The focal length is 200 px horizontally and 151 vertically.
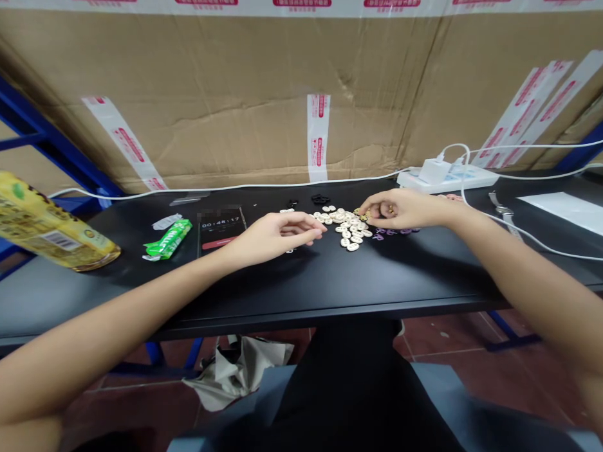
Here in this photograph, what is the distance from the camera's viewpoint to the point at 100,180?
0.49 metres

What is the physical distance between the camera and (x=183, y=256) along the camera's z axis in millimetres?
326

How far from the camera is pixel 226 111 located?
406mm

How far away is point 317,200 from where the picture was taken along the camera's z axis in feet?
1.37

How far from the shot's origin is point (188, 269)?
221mm

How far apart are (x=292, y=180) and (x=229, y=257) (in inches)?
12.99

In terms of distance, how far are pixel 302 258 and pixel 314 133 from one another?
358mm

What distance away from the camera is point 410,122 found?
16.25 inches

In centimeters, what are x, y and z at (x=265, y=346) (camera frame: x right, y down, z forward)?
(-13.6, 62.5, 82.8)

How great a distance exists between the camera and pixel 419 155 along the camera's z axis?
1.506 feet

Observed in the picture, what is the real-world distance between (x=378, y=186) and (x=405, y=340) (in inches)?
35.14

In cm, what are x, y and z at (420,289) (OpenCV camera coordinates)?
(16.0, 11.2, 26.3)

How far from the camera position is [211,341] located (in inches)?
36.74

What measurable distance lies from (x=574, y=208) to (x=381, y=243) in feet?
1.31

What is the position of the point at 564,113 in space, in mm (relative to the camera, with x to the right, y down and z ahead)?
(563, -317, 393)

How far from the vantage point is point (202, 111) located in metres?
0.40

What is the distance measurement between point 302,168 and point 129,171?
392 mm

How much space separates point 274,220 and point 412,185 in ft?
1.15
